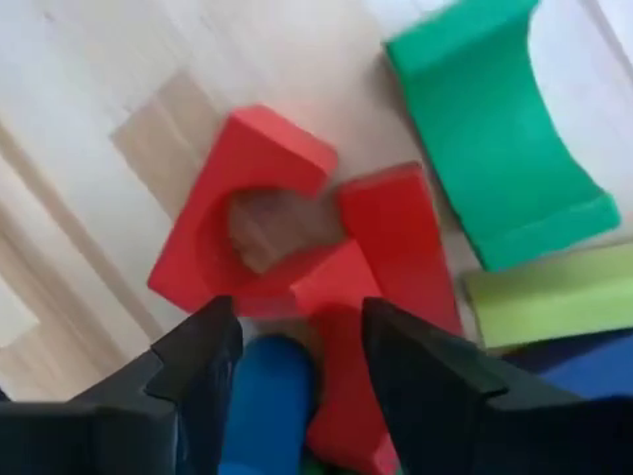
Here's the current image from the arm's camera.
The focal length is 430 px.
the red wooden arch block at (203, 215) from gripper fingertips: 4 cm
